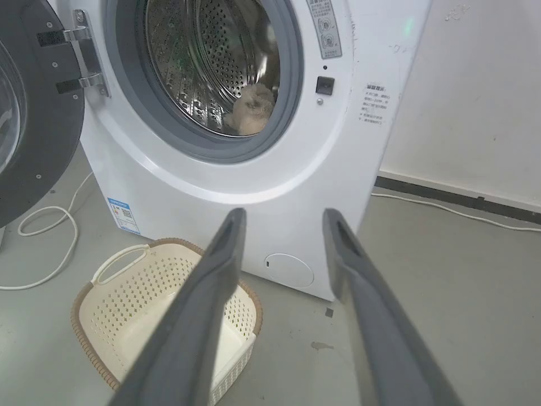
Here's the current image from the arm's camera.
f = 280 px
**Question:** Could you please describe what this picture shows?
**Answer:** A two-fingered gripper is in front of a white front-loading washing machine with its door open and a light-coloured soft item inside, while an empty cream basket sits on the grey floor.

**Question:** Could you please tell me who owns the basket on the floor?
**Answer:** I'm sorry, but I can't tell who owns the basket from the photo.

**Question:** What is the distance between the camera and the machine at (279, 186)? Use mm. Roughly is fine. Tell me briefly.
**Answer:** Somewhere near 490 mm.

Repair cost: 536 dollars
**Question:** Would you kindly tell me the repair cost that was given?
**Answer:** The repair cost given is 536 dollars.

